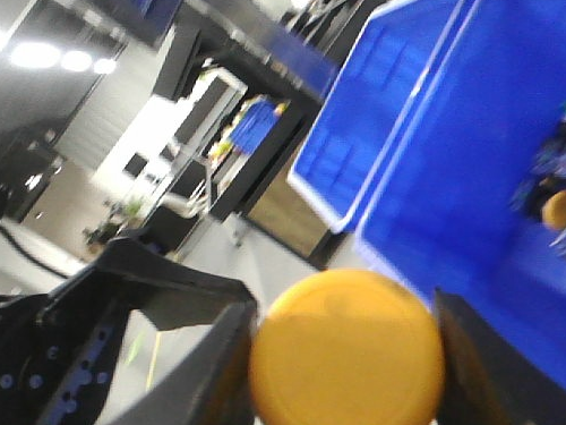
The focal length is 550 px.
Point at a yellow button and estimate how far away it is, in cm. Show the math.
Position in the image: (345, 362)
Edge pixels: (250, 371), (443, 371)
Span in pixels = 443 − 250 = 193 px
Actual span ≈ 3.5 cm
Distance = focal length × actual span / span in pixels = 550 × 3.5 / 193 = 10.0 cm
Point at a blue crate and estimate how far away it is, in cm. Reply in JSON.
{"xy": [339, 167], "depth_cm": 101.8}
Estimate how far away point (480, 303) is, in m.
0.581
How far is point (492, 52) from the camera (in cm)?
56.4
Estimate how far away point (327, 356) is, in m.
0.106
